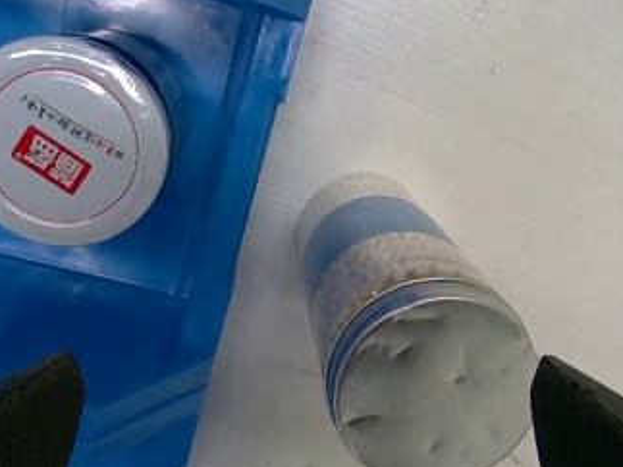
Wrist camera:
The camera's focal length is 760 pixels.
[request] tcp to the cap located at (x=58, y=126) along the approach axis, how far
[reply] Roughly 0.088m.
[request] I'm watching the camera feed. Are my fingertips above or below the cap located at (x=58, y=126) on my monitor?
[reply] Below.
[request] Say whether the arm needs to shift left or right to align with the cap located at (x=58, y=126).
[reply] Left.
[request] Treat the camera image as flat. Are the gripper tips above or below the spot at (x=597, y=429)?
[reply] Above.
